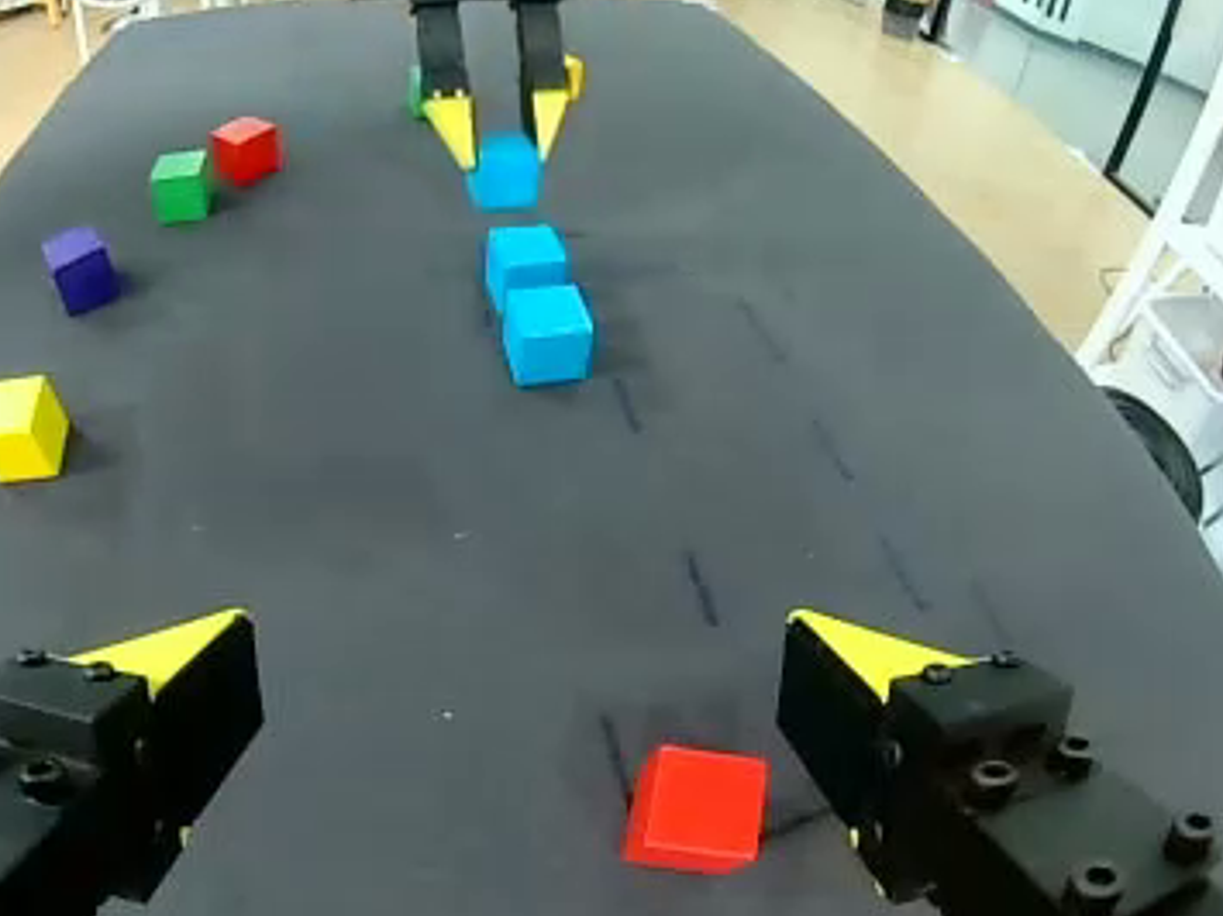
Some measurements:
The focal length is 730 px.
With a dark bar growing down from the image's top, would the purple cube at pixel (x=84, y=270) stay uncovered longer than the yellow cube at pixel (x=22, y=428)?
no
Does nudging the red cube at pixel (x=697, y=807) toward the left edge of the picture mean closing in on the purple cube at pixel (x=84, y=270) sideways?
yes
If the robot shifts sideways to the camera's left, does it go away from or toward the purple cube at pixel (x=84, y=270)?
toward
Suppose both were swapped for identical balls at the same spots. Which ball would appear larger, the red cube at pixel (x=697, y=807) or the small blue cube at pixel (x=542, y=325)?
the red cube
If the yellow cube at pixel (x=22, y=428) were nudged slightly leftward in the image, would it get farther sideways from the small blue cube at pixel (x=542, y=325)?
yes
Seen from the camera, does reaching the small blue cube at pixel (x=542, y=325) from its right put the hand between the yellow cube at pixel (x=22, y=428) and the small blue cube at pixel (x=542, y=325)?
no
